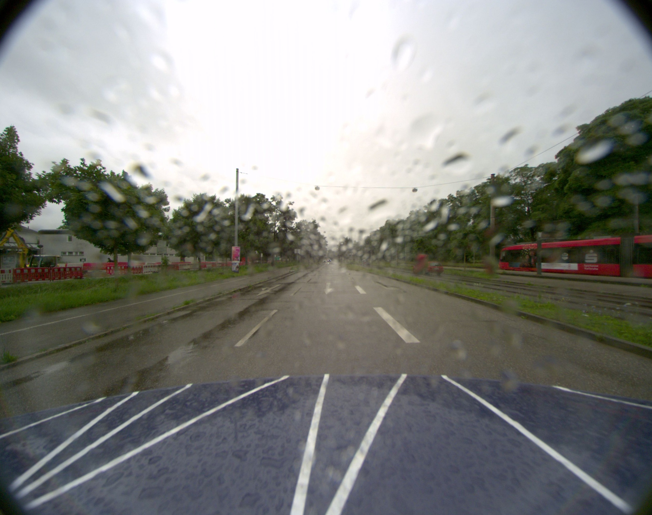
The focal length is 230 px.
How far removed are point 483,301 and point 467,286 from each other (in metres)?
2.20

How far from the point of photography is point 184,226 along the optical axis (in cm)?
2722

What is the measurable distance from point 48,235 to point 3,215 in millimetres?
38638

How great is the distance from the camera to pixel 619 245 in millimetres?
17555

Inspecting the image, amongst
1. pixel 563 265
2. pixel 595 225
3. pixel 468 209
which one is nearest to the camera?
pixel 563 265

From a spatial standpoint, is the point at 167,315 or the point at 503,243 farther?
the point at 503,243

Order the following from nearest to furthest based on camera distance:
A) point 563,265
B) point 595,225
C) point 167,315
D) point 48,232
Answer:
point 167,315 < point 563,265 < point 595,225 < point 48,232

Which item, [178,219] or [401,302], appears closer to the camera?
[401,302]

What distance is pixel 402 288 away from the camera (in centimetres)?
1245

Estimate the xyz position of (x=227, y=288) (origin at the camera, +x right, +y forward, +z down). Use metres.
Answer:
(-5.71, 13.16, 1.65)

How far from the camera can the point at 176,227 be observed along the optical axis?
27.6 meters

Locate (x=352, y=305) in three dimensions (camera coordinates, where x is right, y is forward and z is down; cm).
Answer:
(88, 814, 162)

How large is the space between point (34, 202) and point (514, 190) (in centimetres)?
5534

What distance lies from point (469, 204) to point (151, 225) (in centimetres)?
5543

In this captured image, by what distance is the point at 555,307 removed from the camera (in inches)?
249

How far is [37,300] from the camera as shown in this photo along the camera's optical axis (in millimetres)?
6913

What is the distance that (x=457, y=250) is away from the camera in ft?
76.3

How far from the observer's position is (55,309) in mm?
7114

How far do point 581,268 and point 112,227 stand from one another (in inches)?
1298

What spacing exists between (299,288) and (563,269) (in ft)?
83.3

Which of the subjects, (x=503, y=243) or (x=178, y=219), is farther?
(x=503, y=243)

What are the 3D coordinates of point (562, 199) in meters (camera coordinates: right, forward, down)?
(32.84, 31.95, -8.42)

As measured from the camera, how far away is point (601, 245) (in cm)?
1875
